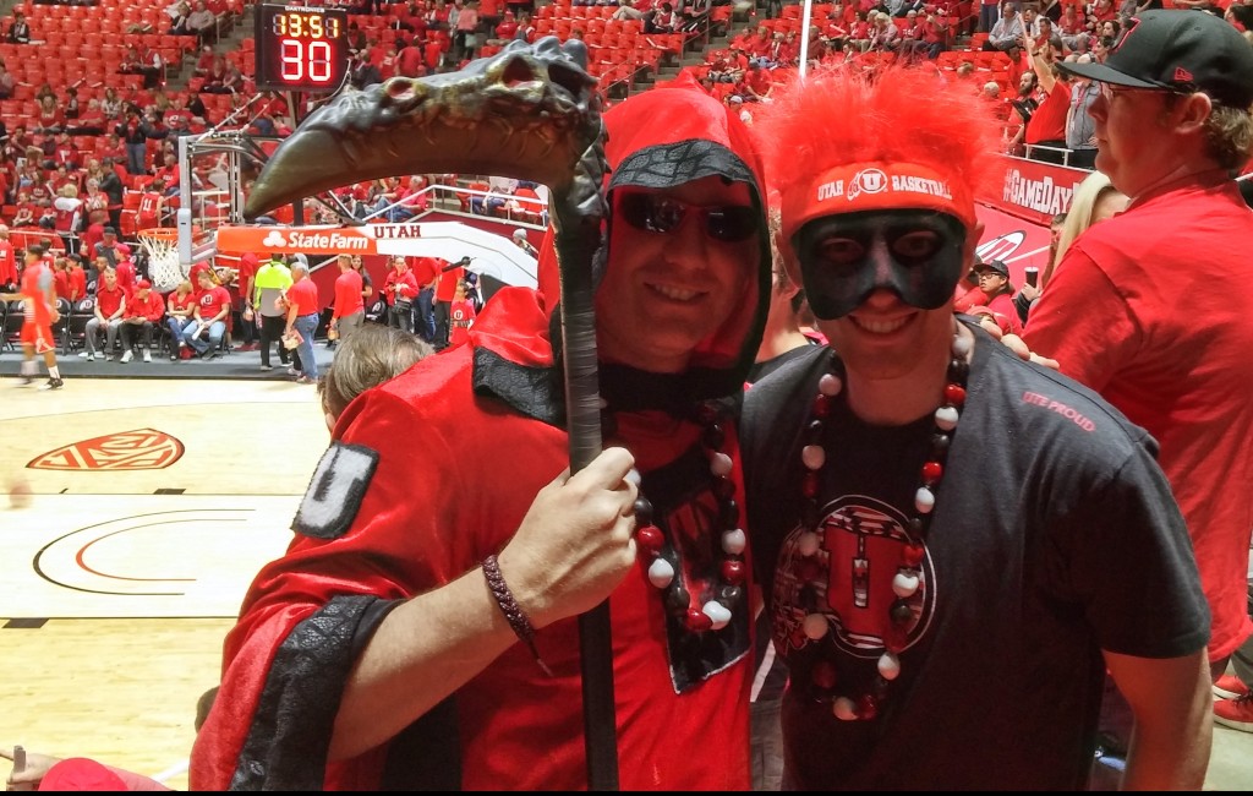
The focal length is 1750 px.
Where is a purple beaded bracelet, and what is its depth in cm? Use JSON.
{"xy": [512, 609], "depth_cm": 149.9}
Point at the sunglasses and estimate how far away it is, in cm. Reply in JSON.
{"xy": [677, 211], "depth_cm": 169.4}
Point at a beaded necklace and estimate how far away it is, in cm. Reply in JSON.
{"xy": [909, 551], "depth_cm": 164.6}
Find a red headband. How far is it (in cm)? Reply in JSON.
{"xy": [875, 192], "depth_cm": 163.0}
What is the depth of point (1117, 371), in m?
2.052
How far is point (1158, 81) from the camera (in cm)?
204.9
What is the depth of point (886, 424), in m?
1.708
